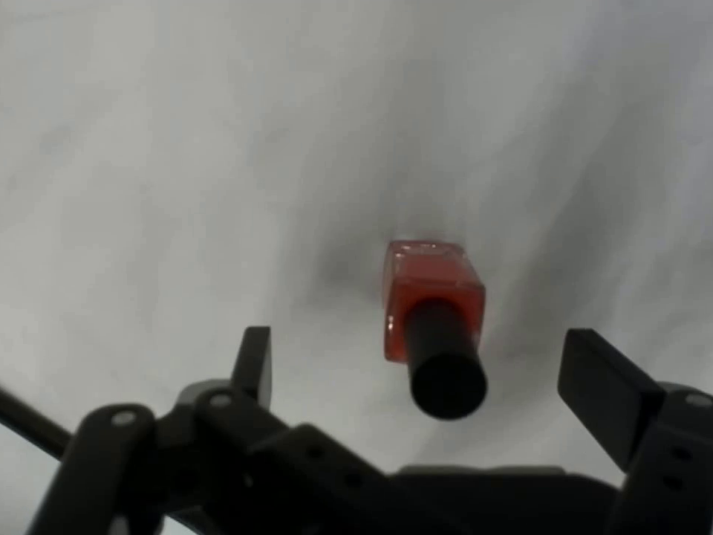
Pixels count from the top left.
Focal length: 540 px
From where the picture was taken, the red nail polish bottle at pixel column 431, row 279 is about 6.2 inches away.
From where the picture was taken, the white cloth at pixel column 134, row 222 is about 7.9 inches away.
From where the picture was taken, the point at column 232, row 118 is about 7.4 inches away.
From where the picture was taken, the point at column 160, row 325 is about 8.4 inches away.
From where the picture was taken, the point at column 184, row 285 is about 8.1 inches away.
From where the picture was taken, the point at column 36, row 203 is about 7.8 inches away.
The red nail polish bottle at pixel column 431, row 279 and the point at column 205, row 73 sit about 4.1 inches from each other.
The distance between the lens and the point at column 205, row 73 is 7.2 inches.
